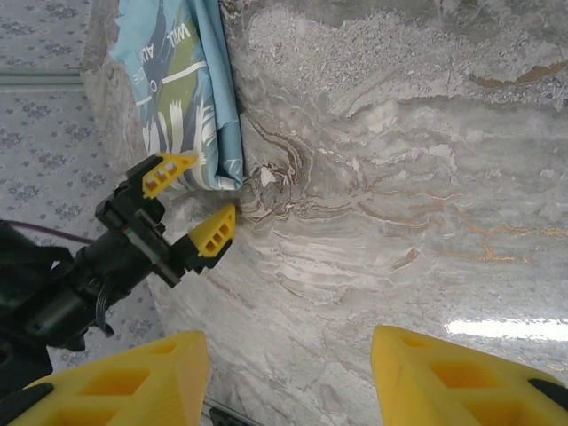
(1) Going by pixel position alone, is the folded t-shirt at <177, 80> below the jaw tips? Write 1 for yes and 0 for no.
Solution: 0
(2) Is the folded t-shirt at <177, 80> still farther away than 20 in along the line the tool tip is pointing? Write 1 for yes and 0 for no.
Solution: 0
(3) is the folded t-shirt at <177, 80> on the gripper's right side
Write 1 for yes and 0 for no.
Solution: 0
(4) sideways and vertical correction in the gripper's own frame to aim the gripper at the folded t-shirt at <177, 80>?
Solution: left by 4.2 in, up by 1.8 in
